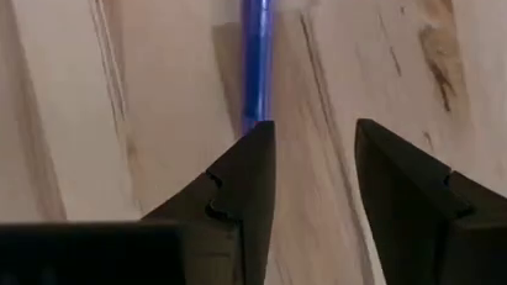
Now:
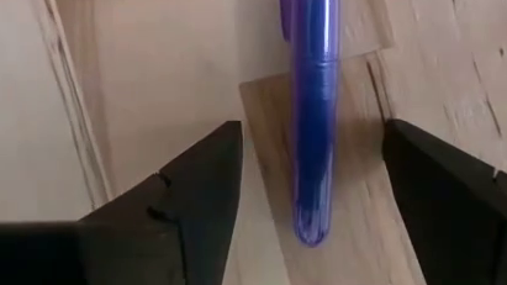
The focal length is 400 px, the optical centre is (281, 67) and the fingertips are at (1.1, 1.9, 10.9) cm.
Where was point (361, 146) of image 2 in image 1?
[295, 78]
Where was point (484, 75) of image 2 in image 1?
[388, 27]
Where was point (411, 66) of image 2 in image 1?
[332, 18]
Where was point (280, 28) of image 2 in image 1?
out of view
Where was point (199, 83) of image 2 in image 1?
[185, 25]
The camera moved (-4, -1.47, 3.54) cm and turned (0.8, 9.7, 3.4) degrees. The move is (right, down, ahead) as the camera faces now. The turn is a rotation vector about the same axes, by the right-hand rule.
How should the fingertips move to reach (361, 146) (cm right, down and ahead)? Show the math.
Match in image 1: (295, 78)
Lens distortion: small
With the camera's turn undone = (295, 78) rotated by (-0.8, -9.7, -3.4) degrees = (228, 85)
Shift in x = 228 - 361 = -133 px
Pixels from centre = 228 - 281 = -53 px
Depth = (focal length * move right - pixels from centre * move ahead) / shift = (400 * (-4) - (-53) * 3.54) / (-133) = (-1600 - (-187.62)) / (-133) = -1412.38 / (-133) = 10.6 cm
Right of the camera = (x - centre x) * depth / focal length = (361 - 281) * 10.6 / 400 = 2.1 cm
Down from the camera = (y - centre y) * depth / focal length = (146 - 67) * 10.6 / 400 = 2.1 cm
Offset = (right, down, depth) - fingertips = (2.1, 2.1, 10.6) - (1.1, 1.9, 10.9) = (1.0, 0.2, -0.3) cm
Would closing now pinch that exact spot? yes
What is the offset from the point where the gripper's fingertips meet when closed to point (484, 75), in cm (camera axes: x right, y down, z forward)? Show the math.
Match in image 1: (388, 27)
Lens distortion: small
With the camera's turn undone = (388, 27) rotated by (-0.8, -9.7, -3.4) degrees = (316, 30)
Shift in x = 316 - 484 = -168 px
Pixels from centre = 316 - 281 = 35 px
Depth = (focal length * move right - pixels from centre * move ahead) / shift = (400 * (-4) - 35 * 3.54) / (-168) = (-1600 - 123.9) / (-168) = -1723.9 / (-168) = 10.3 cm
Right of the camera = (x - centre x) * depth / focal length = (484 - 281) * 10.3 / 400 = 5.2 cm
Down from the camera = (y - centre y) * depth / focal length = (75 - 67) * 10.3 / 400 = 0.2 cm
Offset = (right, down, depth) - fingertips = (5.2, 0.2, 10.3) - (1.1, 1.9, 10.9) = (4.1, -1.7, -0.6) cm
Would closing now pinch that exact spot? maybe
